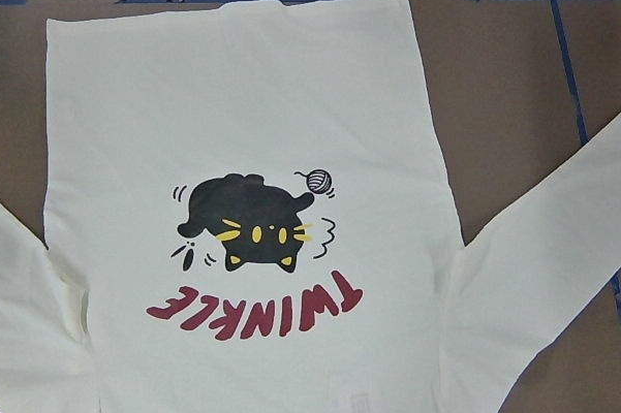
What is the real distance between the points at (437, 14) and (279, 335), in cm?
50.1
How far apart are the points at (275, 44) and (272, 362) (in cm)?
42.2
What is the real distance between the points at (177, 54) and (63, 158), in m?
0.203
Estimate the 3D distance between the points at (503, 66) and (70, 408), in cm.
68.2
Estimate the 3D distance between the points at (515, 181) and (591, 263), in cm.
13.4
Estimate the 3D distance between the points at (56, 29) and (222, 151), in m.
0.286
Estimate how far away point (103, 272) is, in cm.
82.1
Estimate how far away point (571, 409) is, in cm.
78.2
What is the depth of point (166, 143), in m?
0.892
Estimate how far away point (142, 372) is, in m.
0.778
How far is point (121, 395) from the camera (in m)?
0.764
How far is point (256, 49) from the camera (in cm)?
95.3
